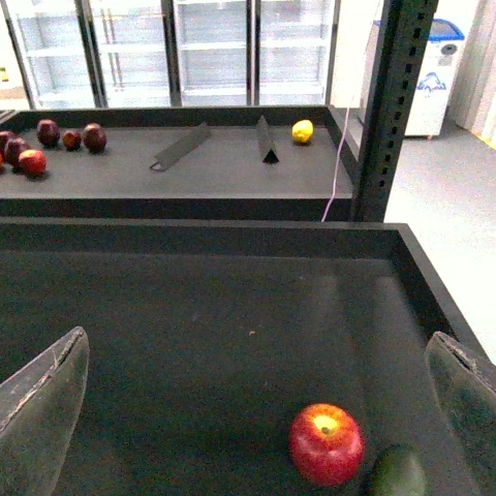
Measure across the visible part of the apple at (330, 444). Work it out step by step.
Real size ≈ 7.9 cm
Edge pixels: (289, 444), (364, 444)
Size in the image = 364 - 289 = 75 px
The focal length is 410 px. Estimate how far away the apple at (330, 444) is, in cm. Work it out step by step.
Distance from the camera = focal length * real size / size in the image = 410 * 7.9 / 75 = 43.2 cm
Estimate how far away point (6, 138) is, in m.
1.30
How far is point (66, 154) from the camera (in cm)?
134.7
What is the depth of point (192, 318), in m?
0.69
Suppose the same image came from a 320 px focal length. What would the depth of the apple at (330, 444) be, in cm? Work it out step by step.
Distance from the camera = focal length * real size / size in the image = 320 * 7.9 / 75 = 33.7 cm
